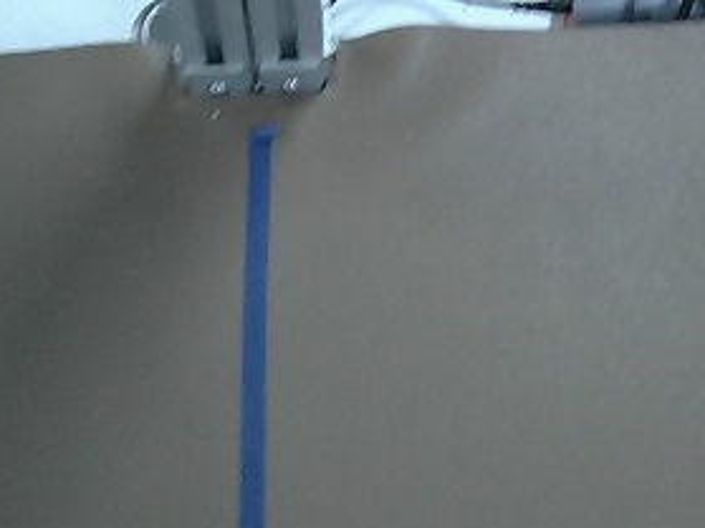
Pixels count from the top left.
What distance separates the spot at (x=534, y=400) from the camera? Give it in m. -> 0.479 m
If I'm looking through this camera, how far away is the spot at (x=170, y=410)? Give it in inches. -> 18.7 in
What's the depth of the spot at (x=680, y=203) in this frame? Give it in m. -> 0.515 m
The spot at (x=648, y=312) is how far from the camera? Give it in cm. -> 49.4 cm
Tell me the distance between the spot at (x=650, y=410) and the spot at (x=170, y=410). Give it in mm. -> 192 mm
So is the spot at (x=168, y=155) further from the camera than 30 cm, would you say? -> yep
